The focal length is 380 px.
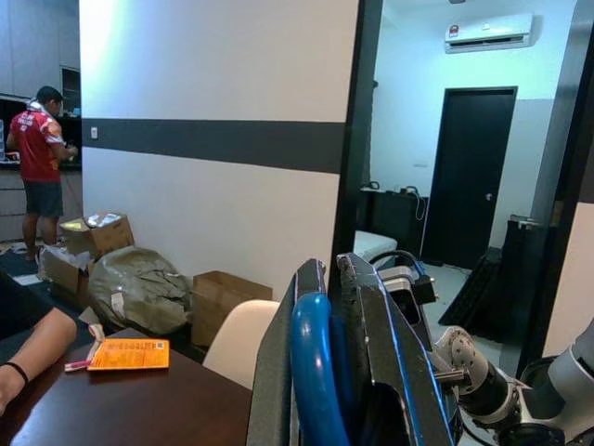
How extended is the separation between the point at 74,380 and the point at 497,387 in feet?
2.19

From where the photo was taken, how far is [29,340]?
692 millimetres

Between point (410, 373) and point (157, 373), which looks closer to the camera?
point (410, 373)

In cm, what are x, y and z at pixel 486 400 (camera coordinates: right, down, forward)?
(19.2, 18.5, 38.1)

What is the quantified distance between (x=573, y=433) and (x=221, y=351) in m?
0.68

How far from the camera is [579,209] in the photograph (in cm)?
115.6

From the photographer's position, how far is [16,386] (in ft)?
1.94

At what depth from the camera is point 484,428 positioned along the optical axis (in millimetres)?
400

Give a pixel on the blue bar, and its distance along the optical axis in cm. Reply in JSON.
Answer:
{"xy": [310, 371], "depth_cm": 6.4}

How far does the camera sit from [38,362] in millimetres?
662

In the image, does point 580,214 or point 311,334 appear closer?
point 311,334

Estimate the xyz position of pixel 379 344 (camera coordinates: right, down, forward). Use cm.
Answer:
(1.5, 2.3, 7.1)

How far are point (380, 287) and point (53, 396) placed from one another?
2.402 feet

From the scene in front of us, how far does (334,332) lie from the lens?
0.08m

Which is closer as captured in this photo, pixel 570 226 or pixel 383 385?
pixel 383 385

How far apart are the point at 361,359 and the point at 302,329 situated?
1.3 centimetres

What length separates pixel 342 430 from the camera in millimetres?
64

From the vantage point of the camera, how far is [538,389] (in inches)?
15.73
